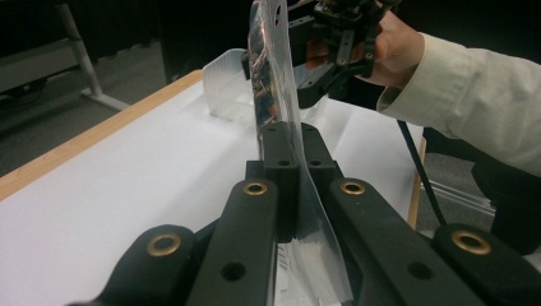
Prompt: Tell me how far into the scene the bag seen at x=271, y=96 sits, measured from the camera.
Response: I'd estimate 12.9 centimeters.

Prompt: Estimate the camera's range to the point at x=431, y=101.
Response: That's 30.9 centimeters.

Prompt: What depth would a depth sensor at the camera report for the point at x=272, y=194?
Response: Estimated at 7.4 centimeters.

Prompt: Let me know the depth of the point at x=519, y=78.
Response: Somewhere near 28.9 centimeters.

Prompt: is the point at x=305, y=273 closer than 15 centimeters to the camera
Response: yes

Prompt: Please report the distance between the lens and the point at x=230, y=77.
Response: 58.3 centimeters.

